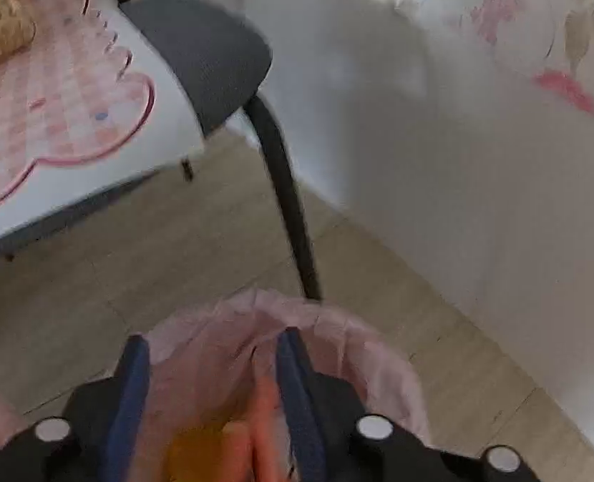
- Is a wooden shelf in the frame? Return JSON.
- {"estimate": false}
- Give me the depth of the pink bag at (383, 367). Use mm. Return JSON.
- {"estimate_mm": 338}
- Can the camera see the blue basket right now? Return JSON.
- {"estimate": false}
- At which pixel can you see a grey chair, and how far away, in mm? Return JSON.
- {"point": [205, 52], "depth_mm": 296}
